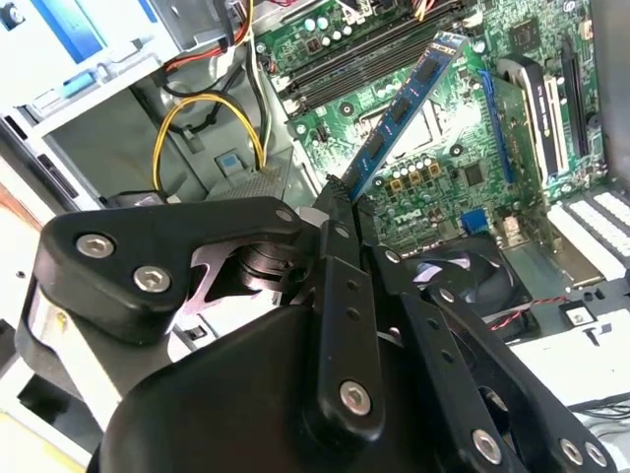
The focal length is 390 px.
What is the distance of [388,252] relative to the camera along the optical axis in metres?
0.128

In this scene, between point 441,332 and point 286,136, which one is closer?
point 441,332

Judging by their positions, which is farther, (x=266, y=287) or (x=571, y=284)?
(x=571, y=284)

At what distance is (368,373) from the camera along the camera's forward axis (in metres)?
0.069

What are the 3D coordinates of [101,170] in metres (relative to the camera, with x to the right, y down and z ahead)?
(-0.134, -0.040, 0.246)

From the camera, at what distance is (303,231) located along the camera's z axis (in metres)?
0.120

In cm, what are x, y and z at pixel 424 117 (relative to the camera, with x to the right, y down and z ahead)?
(9.4, -9.8, 32.8)

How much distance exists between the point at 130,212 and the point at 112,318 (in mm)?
26

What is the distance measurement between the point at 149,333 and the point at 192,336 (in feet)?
0.686

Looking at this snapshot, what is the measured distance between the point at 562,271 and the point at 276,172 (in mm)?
243

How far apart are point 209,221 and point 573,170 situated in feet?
1.221

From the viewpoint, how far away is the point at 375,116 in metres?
0.331

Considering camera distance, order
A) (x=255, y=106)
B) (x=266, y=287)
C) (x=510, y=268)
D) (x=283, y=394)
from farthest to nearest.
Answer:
(x=255, y=106) → (x=510, y=268) → (x=266, y=287) → (x=283, y=394)

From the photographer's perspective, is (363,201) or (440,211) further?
(440,211)

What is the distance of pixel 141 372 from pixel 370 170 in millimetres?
115

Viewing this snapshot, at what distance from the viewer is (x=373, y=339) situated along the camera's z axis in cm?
7.9

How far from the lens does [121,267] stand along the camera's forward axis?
0.072 metres

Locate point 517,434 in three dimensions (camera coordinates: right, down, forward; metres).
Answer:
(0.045, 0.044, 0.085)

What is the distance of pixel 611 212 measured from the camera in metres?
0.329

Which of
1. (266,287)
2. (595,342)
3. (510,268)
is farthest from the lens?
(510,268)

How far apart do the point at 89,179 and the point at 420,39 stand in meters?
0.254

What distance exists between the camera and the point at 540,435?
79mm

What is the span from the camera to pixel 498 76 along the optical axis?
0.957ft
